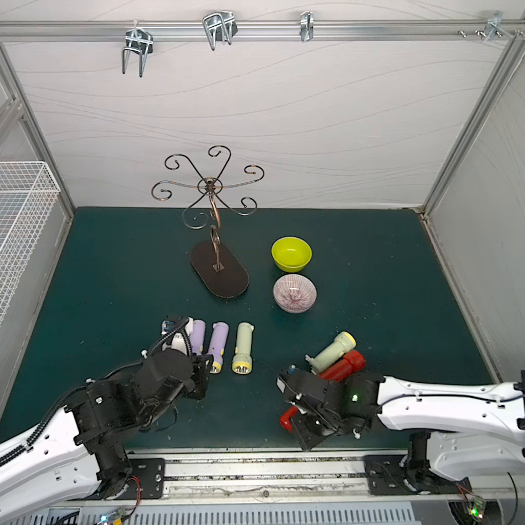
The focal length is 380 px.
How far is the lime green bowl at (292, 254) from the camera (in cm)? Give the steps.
Actual span ≈ 11.5 cm
Edge pixels: (272, 254), (311, 254)
Span in pixels = 311 - 272 = 39 px
Depth = focal length × actual span / span in pixels = 380 × 11.5 / 39 = 112.1 cm
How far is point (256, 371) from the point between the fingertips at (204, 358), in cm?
17.9
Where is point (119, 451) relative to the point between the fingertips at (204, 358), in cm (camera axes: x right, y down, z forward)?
-14.5, 14.1, -8.4
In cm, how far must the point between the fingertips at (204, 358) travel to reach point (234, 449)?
22.4
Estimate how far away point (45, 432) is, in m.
0.491
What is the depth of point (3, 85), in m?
0.906
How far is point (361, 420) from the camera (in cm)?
56.7
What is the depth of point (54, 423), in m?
0.502
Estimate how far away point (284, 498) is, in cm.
73.2
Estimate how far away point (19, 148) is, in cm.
99.5
